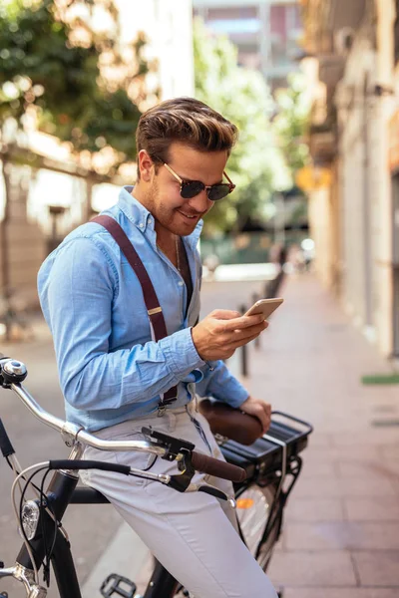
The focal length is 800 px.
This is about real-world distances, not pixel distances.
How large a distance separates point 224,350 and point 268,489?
1.22 meters

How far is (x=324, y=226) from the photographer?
102 feet

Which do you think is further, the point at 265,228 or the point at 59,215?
the point at 265,228

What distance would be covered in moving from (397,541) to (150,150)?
305cm

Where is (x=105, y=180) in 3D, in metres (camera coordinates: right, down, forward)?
(-2.54, -3.18, 21.47)

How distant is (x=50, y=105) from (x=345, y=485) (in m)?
10.6

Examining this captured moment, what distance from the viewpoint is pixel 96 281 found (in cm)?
189

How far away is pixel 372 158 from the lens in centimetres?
1254

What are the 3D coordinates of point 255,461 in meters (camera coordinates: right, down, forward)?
(0.18, 0.54, 2.62)

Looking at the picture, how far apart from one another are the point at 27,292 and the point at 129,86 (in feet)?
20.4

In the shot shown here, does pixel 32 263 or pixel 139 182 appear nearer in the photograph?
pixel 139 182

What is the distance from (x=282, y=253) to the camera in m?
35.0

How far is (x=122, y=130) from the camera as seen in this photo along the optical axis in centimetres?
1709

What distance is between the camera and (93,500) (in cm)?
205

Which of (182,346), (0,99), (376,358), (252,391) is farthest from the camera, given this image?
(0,99)

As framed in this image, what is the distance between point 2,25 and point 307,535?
10.8 metres

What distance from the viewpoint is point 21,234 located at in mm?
21578

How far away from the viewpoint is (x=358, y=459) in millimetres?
5902

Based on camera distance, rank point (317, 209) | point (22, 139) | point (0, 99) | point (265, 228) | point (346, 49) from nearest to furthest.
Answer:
point (0, 99)
point (346, 49)
point (22, 139)
point (317, 209)
point (265, 228)

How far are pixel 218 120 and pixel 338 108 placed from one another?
63.4 ft

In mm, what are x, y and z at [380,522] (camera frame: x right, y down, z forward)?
(1038, 1284, 4574)

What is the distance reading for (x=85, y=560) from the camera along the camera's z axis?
4.34m

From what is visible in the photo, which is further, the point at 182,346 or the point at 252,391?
the point at 252,391
